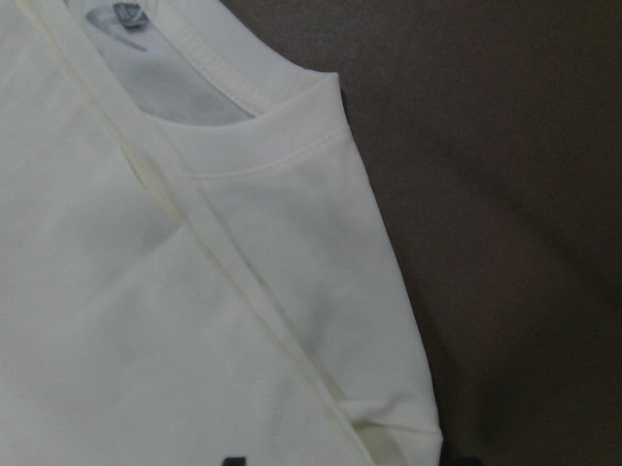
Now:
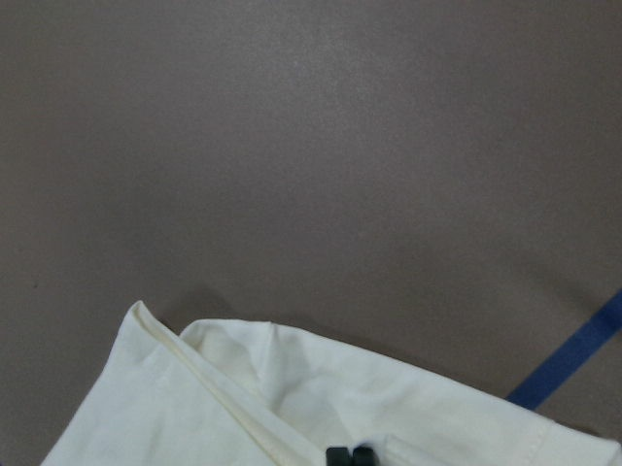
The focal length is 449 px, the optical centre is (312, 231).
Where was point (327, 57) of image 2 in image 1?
out of view
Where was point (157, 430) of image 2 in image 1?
out of view
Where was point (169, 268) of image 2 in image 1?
out of view
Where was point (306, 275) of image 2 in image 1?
out of view
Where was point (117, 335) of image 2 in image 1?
out of view
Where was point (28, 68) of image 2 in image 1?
out of view
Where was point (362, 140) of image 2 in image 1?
out of view
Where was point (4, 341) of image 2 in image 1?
out of view
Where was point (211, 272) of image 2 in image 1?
out of view
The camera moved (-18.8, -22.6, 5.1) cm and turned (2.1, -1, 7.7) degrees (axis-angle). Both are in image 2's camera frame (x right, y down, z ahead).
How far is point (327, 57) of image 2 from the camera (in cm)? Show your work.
Same point in image 1: out of view, so can't triangulate
Depth by eye ≈ 20.7 cm
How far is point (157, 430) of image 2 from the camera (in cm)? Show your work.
Same point in image 1: out of view, so can't triangulate
Depth by eye ≈ 19.9 cm
